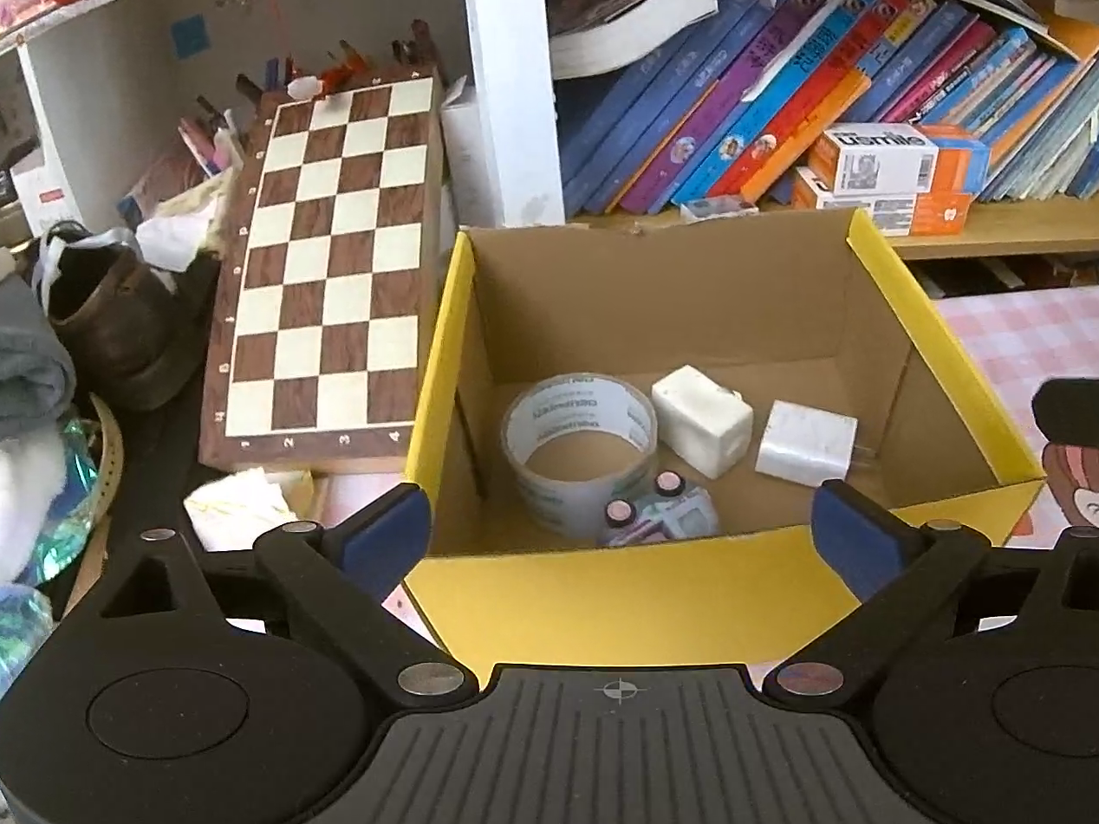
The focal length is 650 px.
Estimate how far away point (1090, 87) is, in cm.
47.7
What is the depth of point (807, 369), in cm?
42.8
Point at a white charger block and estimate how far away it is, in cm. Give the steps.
Location: (705, 421)
Edges: (657, 382), (744, 454)
Span in the image = sqrt((744 - 657)**2 + (454 - 382)**2) = 113 px
Actual span ~ 6.4 cm
Depth = focal length * actual span / span in the image = 650 * 6.4 / 113 = 36.8 cm
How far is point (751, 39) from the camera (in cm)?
44.4
